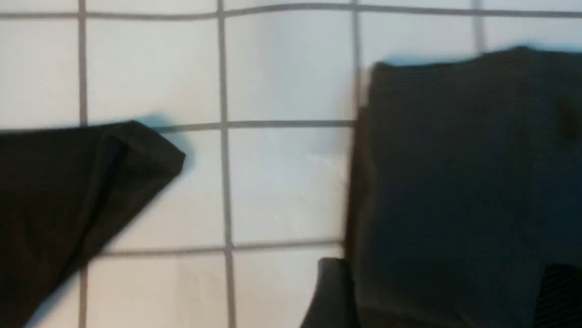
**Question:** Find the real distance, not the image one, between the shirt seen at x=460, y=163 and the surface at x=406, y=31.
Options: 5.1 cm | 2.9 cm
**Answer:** 5.1 cm

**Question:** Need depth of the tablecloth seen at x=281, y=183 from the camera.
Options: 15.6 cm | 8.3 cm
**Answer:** 15.6 cm

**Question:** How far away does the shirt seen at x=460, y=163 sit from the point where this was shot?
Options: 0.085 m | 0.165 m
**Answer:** 0.165 m

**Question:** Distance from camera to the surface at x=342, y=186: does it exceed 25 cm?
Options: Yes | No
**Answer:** No

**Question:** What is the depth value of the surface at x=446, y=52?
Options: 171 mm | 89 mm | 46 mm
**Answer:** 171 mm

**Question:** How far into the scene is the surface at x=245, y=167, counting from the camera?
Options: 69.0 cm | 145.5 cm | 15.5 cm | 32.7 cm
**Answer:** 15.5 cm

